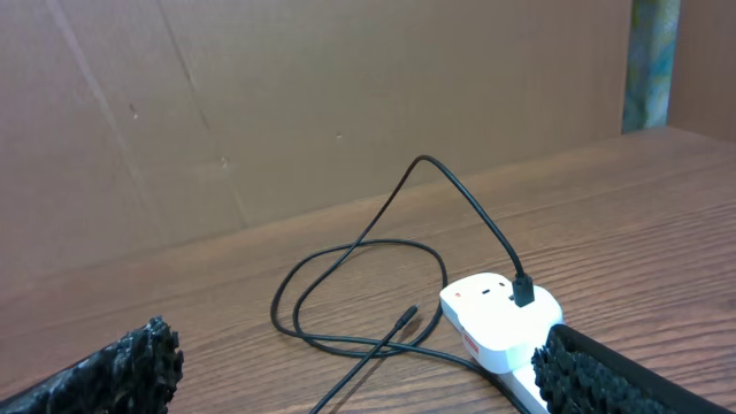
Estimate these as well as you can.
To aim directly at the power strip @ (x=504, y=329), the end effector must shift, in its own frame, down.
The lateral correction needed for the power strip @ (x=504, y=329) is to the right.
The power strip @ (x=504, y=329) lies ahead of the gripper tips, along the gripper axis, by 12.5 cm.
